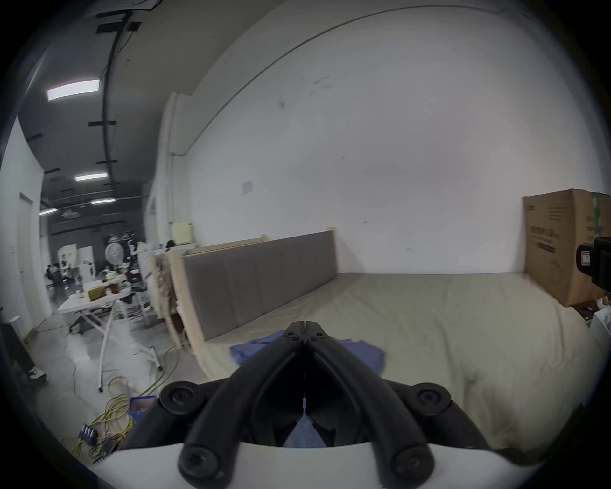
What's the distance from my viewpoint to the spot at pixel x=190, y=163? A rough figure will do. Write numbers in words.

Three hundred nineteen centimetres.

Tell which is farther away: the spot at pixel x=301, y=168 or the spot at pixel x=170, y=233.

The spot at pixel x=170, y=233.

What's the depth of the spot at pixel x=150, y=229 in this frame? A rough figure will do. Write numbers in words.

Three hundred seventy-one centimetres.

